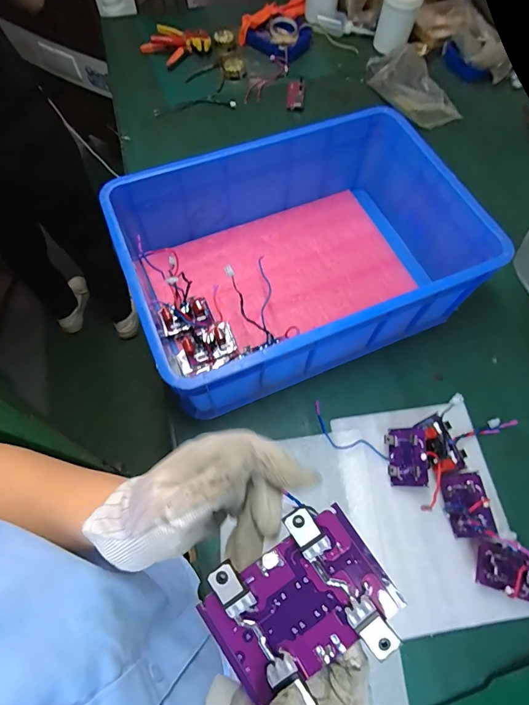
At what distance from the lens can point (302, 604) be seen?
0.208m

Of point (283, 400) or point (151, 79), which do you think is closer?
point (283, 400)

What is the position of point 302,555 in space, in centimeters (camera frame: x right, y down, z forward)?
(2.2, 11.4, 21.2)

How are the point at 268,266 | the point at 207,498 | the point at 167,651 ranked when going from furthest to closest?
the point at 268,266
the point at 167,651
the point at 207,498

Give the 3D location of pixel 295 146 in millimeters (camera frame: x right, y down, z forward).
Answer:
(63, -416, 769)

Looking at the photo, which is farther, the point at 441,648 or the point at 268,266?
the point at 268,266

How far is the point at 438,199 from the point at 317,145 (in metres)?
0.270

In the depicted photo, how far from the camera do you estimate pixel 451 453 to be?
62.9 centimetres

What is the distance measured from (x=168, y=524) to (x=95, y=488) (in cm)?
11.9

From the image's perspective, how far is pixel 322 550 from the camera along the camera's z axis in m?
0.209

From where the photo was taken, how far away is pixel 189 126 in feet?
3.606

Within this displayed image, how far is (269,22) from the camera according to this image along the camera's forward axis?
4.040 ft

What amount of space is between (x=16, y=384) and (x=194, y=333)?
1169 millimetres

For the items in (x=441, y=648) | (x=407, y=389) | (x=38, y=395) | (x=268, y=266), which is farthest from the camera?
(x=38, y=395)

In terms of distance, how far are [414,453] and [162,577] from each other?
465 mm

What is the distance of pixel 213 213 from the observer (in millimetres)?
826

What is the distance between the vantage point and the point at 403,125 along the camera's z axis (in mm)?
764

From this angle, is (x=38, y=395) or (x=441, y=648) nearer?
(x=441, y=648)

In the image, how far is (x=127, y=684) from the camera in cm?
22.1

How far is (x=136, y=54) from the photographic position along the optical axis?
46.08 inches

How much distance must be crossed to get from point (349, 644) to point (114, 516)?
15.9 centimetres

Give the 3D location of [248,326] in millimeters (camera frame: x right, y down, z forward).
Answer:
(-32, -53, 774)

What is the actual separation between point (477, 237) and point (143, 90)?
39.61 inches
